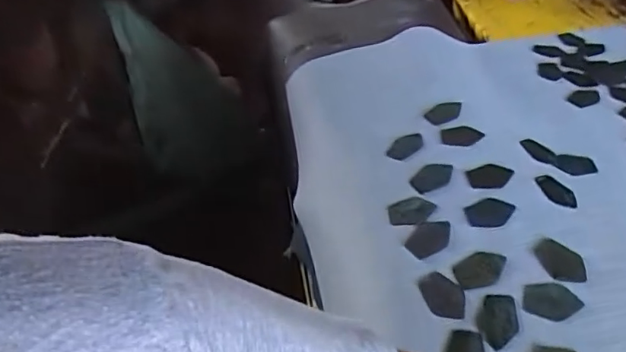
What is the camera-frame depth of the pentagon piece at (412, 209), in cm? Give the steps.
Edges: (389, 220), (435, 205)
Real span parallel to the image plane ≈ 5.6 cm
Span in the image = sqrt((435 - 389)^2 + (220 - 205)^2) = 48 px
Focal length ≈ 560 px
Depth = focal length * real span / span in the image = 560 * 5.6 / 48 = 65.3 cm
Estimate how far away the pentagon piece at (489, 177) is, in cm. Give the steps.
Edges: (465, 173), (513, 173)
Real span parallel to the image plane ≈ 5.6 cm
Span in the image = 513 - 465 = 48 px
Depth = focal length * real span / span in the image = 560 * 5.6 / 48 = 65.3 cm
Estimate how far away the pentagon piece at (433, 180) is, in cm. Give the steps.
Edges: (409, 183), (452, 167)
Real span parallel to the image plane ≈ 5.5 cm
Span in the image = sqrt((452 - 409)^2 + (183 - 167)^2) = 46 px
Depth = focal length * real span / span in the image = 560 * 5.5 / 46 = 67.0 cm
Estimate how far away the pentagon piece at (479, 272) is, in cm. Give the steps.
Edges: (452, 269), (505, 260)
Real span parallel to the image plane ≈ 5.6 cm
Span in the image = sqrt((505 - 452)^2 + (269 - 260)^2) = 54 px
Depth = focal length * real span / span in the image = 560 * 5.6 / 54 = 58.1 cm
